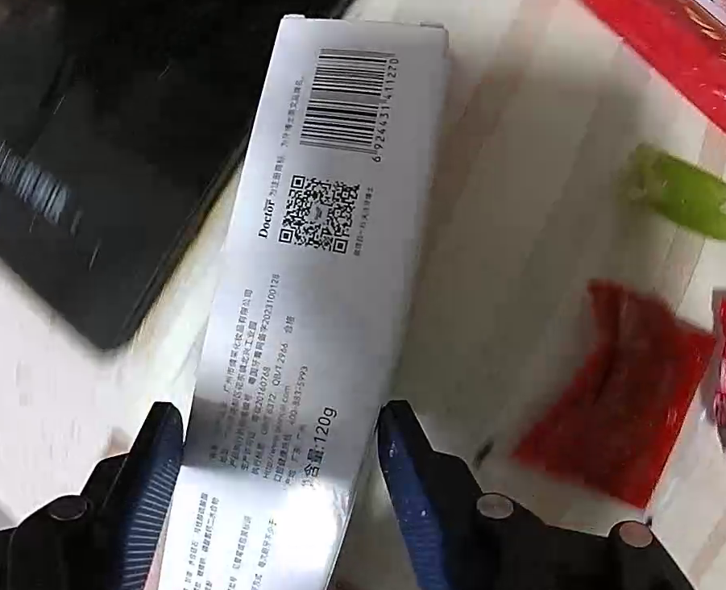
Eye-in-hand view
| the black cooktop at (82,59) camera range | 0.15 metres |
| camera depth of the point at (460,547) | 0.07 metres |
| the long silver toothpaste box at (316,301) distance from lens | 0.11 metres |
